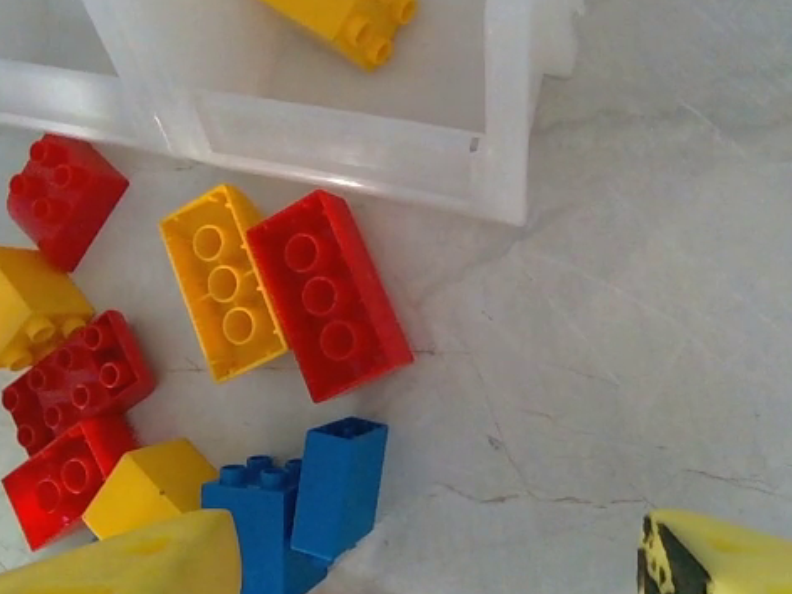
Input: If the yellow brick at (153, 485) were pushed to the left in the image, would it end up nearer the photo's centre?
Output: No.
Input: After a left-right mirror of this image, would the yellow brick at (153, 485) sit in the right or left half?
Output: Right.
